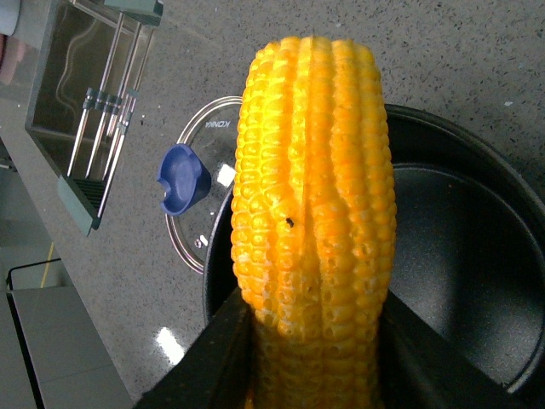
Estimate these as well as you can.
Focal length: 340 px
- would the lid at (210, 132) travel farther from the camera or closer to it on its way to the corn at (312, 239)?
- closer
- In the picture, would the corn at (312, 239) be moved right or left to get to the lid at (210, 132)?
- left
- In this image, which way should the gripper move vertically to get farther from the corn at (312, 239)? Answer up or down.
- down
